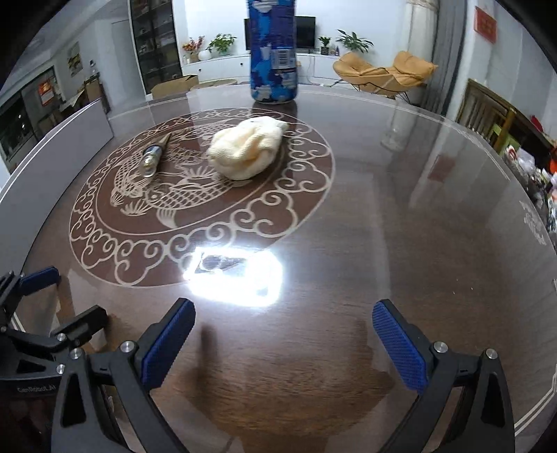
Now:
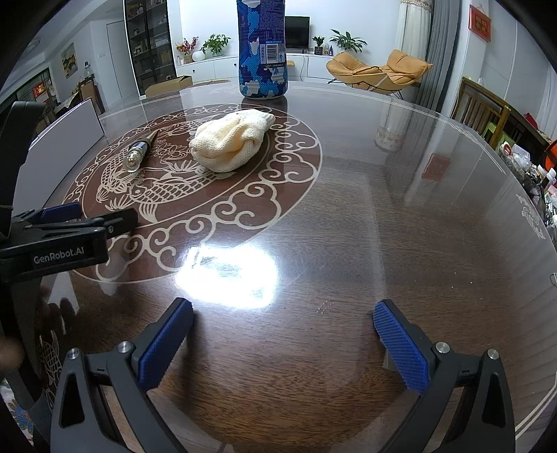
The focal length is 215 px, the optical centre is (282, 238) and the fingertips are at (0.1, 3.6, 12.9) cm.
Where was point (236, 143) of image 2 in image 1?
[253, 152]
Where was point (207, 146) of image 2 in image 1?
[225, 154]
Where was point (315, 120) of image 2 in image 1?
[326, 126]
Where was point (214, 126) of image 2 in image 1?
[231, 134]
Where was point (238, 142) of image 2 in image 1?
[255, 151]
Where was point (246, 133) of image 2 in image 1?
[263, 143]
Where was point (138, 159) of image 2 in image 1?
[154, 164]
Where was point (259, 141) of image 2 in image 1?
[275, 151]
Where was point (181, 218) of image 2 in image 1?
[201, 225]
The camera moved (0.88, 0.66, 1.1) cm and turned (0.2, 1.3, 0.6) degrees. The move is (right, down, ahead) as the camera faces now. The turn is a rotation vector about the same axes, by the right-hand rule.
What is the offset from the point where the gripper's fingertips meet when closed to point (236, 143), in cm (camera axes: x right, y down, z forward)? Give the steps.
Same point in image 1: (253, 152)
Lens distortion: too large to triangulate
Depth by eye: about 17.9 cm
Right of the camera: about -4.2 cm
Down from the camera: about -8.6 cm
Offset = (right, down, depth) - fingertips = (-4.2, -8.6, 17.9) - (0.1, 3.6, 12.9) = (-4.3, -12.2, 5.0) cm
Would the fingertips close on that exact spot? no
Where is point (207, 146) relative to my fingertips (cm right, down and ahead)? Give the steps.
Same point in image 1: (225, 154)
Lens distortion: too large to triangulate
Depth by eye: about 17.2 cm
Right of the camera: about -6.8 cm
Down from the camera: about -8.3 cm
Offset = (right, down, depth) - fingertips = (-6.8, -8.3, 17.2) - (0.1, 3.6, 12.9) = (-6.9, -11.9, 4.3) cm
Would the fingertips close on that exact spot? no
